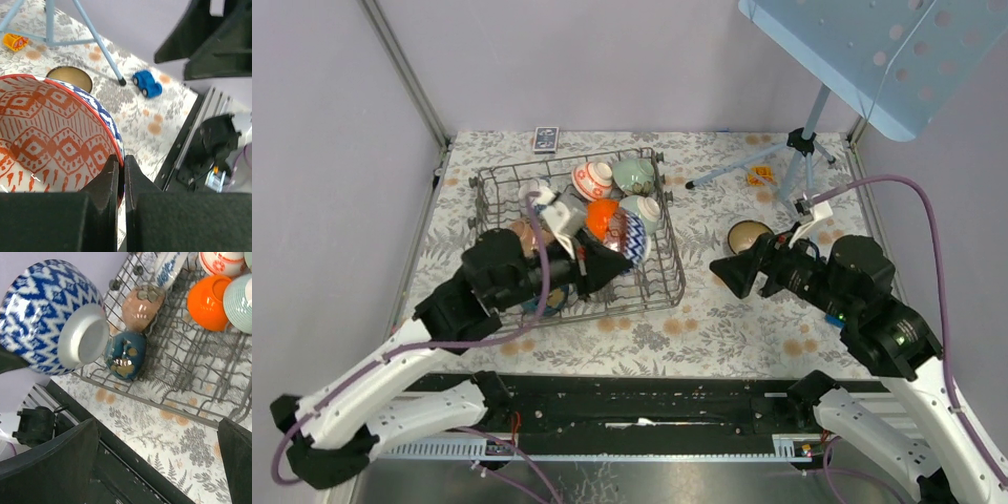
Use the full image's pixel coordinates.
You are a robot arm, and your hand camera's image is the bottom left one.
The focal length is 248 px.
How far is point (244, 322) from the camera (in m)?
0.441
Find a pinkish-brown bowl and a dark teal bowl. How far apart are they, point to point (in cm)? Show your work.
Pinkish-brown bowl: pixel (142, 306), depth ≈ 55.6 cm
Dark teal bowl: pixel (124, 355), depth ≈ 52.5 cm
Difference in the image plane ≈ 12.1 cm
Depth difference = 55.6 - 52.5 = 3.1 cm
Straight-line distance = √(difference in the image plane² + depth difference²) = √(12.1² + 3.1²) = 12.5 cm
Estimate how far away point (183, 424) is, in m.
0.501
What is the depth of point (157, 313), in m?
0.562
